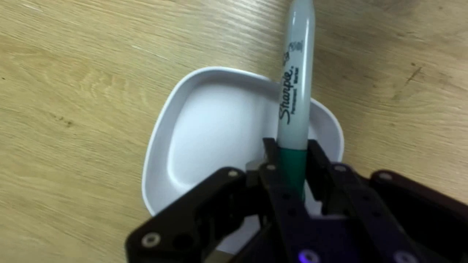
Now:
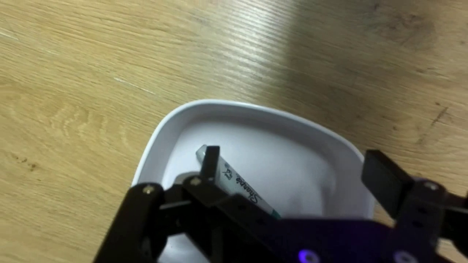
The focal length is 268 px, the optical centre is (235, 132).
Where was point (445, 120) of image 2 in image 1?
[418, 78]
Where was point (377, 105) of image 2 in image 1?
[360, 66]
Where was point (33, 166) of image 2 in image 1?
[68, 123]
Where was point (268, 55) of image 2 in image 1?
[267, 22]
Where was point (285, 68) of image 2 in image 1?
[281, 34]
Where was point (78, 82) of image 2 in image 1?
[100, 49]
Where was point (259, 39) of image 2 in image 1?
[258, 8]
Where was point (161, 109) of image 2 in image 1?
[174, 72]
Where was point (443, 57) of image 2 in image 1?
[421, 21]
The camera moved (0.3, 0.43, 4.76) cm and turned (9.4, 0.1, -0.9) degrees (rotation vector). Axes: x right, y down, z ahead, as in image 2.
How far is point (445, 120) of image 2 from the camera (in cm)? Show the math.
Match in image 1: (418, 78)
Lens distortion: small
Corrected for the turn = (418, 78) rotated by (-9.4, -0.1, 0.9) degrees = (414, 126)
Parallax in x = 414 − 445 = -31 px
Pixels from centre = 414 − 235 = 179 px
Depth = (focal length × move right − pixels from centre × move ahead) ÷ parallax = (268 × 0.3 − 179 × 4.76) ÷ (-31) = (80.4 − 852.04) ÷ (-31) = -771.64 ÷ (-31) = 24.9 cm
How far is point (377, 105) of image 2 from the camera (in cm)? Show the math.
Match in image 1: (360, 66)
Lens distortion: small
Corrected for the turn = (360, 66) rotated by (-9.4, -0.1, 0.9) degrees = (357, 113)
Parallax in x = 357 − 377 = -20 px
Pixels from centre = 357 − 235 = 122 px
Depth = (focal length × move right − pixels from centre × move ahead) ÷ parallax = (268 × 0.3 − 122 × 4.76) ÷ (-20) = (80.4 − 580.72) ÷ (-20) = -500.32 ÷ (-20) = 25.0 cm
